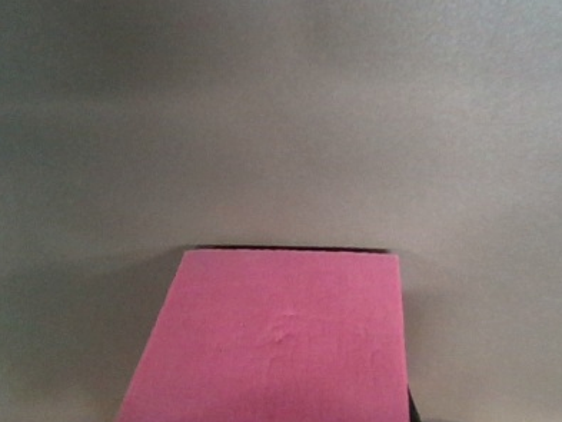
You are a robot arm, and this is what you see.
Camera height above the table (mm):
137
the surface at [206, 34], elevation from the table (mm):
0
